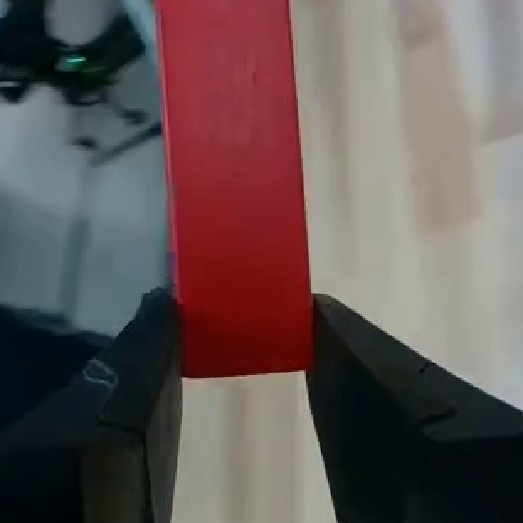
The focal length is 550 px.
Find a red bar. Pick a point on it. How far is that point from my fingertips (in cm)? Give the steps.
Where the fingertips would meet: pixel (255, 322), depth ≈ 10.9 cm
Red bar: pixel (231, 132), depth ≈ 9.6 cm
Forward = object depth - fingertip depth = 9.6 - 10.9 = -1.3 cm
Right of the fingertips ≈ -0.5 cm
Down from the fingertips ≈ -3.5 cm
Total distance = √(forward² + right² + down²) = √((-1.3)² + (-0.5)² + (-3.5)²) = 3.8 cm
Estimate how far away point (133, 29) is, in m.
0.743
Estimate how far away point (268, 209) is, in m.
0.096
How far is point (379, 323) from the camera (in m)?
0.360
